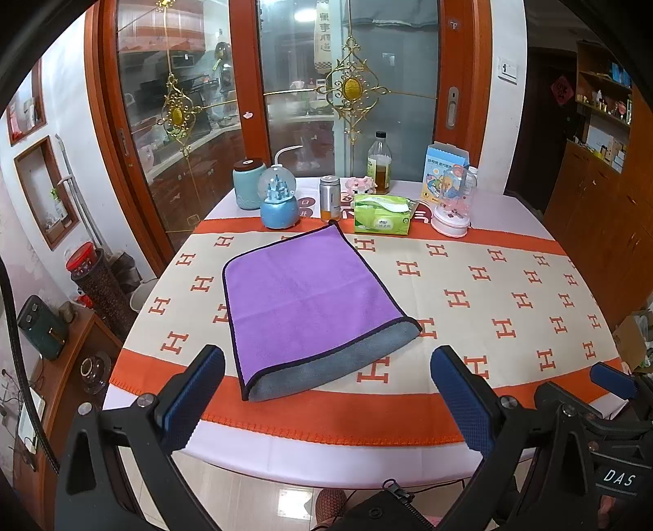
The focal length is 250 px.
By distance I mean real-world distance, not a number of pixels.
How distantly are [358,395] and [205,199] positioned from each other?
1.099m

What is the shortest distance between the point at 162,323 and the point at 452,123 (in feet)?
3.415

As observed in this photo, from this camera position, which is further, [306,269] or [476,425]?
[306,269]

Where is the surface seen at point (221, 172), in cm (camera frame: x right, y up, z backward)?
(-44.8, 45.2, -96.0)

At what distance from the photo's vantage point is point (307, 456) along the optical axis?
0.265m

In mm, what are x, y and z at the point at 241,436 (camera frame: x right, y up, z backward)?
(-114, -219, -281)

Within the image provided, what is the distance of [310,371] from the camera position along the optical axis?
0.340 m

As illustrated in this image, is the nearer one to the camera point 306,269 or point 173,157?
point 306,269

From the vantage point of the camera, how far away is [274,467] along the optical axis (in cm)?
25.2

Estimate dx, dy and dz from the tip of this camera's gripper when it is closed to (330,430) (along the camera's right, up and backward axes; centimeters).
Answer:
(0.8, -17.0, -15.9)

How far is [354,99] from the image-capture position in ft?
2.251

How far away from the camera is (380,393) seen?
0.326 meters

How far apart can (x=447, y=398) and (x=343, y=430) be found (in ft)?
0.823

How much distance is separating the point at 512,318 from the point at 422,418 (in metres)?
0.284

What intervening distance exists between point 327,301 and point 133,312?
56.04 inches

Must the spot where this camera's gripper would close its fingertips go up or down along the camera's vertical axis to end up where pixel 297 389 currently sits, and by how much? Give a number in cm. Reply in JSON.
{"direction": "down", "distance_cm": 12.3}

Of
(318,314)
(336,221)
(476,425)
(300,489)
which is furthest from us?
(300,489)

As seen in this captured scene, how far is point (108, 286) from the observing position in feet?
3.341

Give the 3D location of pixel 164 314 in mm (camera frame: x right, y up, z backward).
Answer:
(-329, -77, -436)

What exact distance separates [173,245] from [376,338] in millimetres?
1323

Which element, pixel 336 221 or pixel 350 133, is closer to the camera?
pixel 336 221

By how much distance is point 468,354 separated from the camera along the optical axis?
0.356 m

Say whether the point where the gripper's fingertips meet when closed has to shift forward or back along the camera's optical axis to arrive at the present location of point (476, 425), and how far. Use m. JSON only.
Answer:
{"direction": "back", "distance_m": 0.065}

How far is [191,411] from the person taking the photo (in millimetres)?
76

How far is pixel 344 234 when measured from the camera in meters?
0.599

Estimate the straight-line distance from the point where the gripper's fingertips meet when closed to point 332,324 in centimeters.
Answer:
28.5

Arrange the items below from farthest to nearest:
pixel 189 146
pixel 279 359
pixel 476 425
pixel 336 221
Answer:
pixel 189 146, pixel 336 221, pixel 279 359, pixel 476 425
